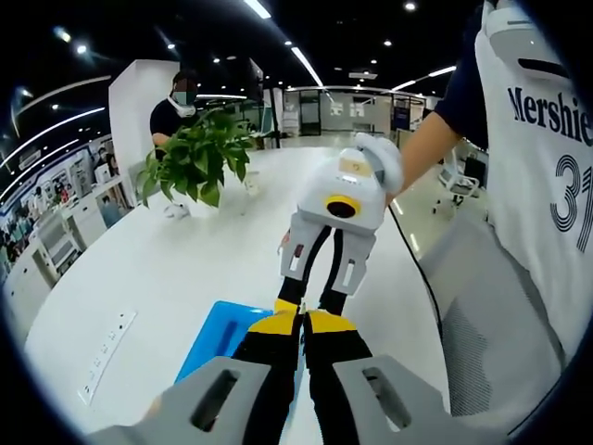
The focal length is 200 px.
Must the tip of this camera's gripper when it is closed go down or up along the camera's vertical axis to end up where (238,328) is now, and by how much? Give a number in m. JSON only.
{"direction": "down", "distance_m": 0.113}

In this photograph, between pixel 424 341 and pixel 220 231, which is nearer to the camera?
pixel 424 341

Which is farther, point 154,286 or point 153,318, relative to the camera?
point 154,286

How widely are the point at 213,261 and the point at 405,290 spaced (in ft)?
1.369

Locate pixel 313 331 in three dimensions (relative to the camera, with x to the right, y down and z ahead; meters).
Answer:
(0.007, 0.053, 0.085)

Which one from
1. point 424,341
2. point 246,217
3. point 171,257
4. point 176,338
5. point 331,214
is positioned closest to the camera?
point 331,214

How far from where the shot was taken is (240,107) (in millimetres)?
5551

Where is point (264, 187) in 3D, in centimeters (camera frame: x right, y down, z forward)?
(-14.8, -15.0, 80.4)

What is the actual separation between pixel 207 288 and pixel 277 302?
0.847 feet

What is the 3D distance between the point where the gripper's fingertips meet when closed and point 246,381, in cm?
7.5

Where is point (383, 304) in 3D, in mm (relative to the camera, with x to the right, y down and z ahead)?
(146, 141, 298)

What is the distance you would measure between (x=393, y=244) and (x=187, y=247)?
53.9cm

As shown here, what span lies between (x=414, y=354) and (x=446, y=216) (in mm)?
2317

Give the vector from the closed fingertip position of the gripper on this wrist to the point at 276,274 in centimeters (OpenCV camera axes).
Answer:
(-5.0, 4.5, 26.8)

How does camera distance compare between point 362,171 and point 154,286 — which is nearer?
point 362,171

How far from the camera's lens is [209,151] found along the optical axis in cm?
45.3

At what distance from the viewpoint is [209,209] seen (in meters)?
0.609

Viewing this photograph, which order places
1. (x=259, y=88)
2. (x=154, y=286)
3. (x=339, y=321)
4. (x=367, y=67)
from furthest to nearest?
(x=367, y=67), (x=259, y=88), (x=154, y=286), (x=339, y=321)

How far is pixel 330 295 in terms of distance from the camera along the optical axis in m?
0.164

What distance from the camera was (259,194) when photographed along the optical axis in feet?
2.447

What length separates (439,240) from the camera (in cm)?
33.3

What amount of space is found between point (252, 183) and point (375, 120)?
5.984 metres

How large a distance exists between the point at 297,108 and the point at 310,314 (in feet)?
21.475

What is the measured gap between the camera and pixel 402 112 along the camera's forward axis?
475.9 cm

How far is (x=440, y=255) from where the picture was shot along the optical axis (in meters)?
0.324

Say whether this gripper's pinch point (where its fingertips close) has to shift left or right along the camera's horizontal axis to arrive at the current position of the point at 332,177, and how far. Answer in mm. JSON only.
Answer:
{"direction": "right", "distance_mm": 20}

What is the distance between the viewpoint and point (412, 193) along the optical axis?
2.484m
